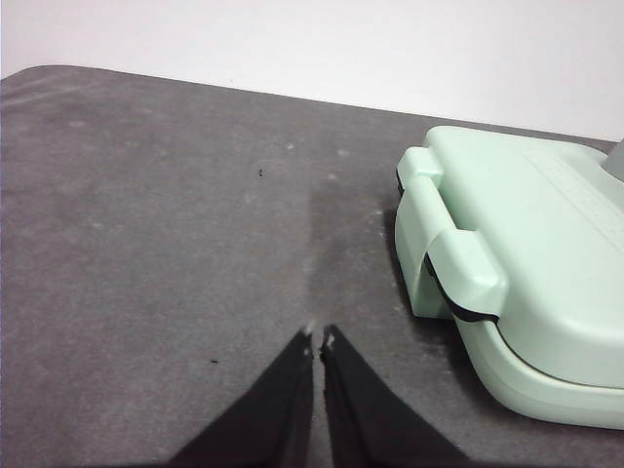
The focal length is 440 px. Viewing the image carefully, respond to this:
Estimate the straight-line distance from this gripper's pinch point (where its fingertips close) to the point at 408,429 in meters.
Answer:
0.052

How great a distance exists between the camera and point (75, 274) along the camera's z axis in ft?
0.966

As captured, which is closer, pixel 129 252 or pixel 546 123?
pixel 129 252

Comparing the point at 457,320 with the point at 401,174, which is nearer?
the point at 457,320

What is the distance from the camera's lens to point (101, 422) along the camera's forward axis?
21.4 centimetres

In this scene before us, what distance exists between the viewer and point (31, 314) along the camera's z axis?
26.2 centimetres

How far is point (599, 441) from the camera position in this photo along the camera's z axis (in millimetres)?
246

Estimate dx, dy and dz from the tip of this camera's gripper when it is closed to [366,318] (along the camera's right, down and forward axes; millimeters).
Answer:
(31, 27, 177)

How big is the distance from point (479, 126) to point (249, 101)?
0.365 m

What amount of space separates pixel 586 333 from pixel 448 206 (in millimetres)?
129

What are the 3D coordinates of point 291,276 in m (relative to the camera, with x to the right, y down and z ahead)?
(-0.021, 0.031, 0.326)

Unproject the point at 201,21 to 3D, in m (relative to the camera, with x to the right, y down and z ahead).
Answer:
(-0.166, -0.300, 0.627)

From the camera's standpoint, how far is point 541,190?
30.2cm

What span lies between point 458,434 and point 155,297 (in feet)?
0.652

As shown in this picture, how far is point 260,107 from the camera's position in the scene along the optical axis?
62.6 cm

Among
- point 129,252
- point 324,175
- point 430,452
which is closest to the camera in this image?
point 430,452

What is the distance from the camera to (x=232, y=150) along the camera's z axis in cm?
49.1

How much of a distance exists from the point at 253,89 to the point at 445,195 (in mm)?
458

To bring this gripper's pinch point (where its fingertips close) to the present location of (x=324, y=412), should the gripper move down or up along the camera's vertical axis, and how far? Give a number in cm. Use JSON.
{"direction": "down", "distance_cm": 6.6}

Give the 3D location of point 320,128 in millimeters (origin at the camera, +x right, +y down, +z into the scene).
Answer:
(1, -142, 591)

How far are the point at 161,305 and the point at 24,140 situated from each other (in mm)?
281

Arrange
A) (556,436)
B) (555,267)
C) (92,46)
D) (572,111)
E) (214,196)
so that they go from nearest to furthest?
(555,267), (556,436), (214,196), (92,46), (572,111)

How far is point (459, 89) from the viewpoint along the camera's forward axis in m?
0.695

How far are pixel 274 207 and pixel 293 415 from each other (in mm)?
327

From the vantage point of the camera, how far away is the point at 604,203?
29.7 centimetres

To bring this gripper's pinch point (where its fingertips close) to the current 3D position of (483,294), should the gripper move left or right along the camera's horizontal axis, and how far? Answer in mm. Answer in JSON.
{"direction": "right", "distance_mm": 81}

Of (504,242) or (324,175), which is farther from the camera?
(324,175)
